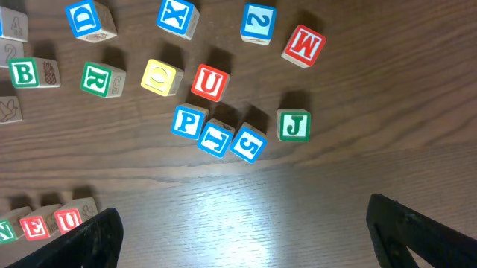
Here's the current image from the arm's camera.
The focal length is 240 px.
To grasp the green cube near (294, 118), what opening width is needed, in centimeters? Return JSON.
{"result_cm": 3.3}
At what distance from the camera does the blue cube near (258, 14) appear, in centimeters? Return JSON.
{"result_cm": 22.5}
